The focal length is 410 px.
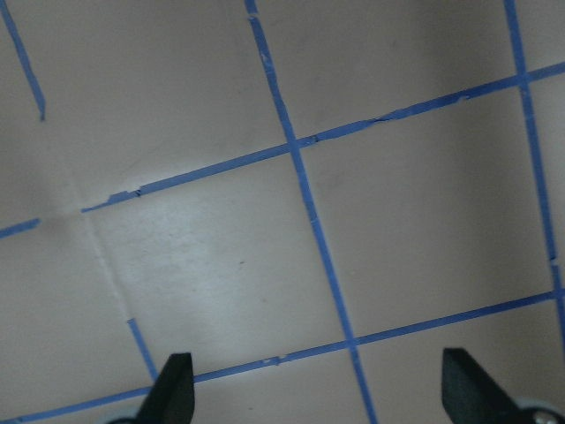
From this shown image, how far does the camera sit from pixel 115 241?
1.551 ft

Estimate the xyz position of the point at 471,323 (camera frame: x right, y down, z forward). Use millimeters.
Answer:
(217, 129, 474)

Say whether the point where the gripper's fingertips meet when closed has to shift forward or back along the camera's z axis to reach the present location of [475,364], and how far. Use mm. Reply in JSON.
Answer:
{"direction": "back", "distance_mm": 30}

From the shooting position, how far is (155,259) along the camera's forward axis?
47.6 centimetres

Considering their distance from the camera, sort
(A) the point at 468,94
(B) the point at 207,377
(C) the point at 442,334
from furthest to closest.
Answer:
(B) the point at 207,377, (C) the point at 442,334, (A) the point at 468,94

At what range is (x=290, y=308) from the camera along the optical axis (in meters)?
0.48

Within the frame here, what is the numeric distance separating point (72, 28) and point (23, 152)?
146 millimetres

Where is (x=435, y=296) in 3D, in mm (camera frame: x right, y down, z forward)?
(173, 96, 468)

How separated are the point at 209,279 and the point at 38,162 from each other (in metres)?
0.23

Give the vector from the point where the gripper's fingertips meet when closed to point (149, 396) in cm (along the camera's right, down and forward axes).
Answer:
(-5.0, -0.5, -4.3)

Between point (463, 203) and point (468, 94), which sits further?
point (463, 203)

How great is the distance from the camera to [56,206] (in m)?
0.47

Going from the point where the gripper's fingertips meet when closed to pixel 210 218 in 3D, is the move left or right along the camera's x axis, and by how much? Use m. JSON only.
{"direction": "left", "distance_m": 0.094}

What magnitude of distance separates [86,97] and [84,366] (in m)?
0.33

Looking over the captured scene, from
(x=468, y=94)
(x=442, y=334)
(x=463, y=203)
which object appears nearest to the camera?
(x=468, y=94)

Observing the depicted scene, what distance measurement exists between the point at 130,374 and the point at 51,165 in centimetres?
27.0

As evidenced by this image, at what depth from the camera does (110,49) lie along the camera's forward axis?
421 millimetres

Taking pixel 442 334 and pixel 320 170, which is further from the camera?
pixel 442 334

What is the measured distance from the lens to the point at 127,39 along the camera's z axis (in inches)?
16.45

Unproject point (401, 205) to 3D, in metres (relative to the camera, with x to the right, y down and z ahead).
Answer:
(0.127, -0.007, 0.445)

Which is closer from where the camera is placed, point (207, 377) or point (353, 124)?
point (353, 124)

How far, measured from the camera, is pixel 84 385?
52.4 centimetres

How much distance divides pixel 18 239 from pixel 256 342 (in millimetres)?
305

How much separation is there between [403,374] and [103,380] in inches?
14.71

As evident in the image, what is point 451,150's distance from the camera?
428mm

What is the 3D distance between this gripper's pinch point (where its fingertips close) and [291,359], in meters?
0.36

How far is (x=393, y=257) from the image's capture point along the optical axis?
18.11 inches
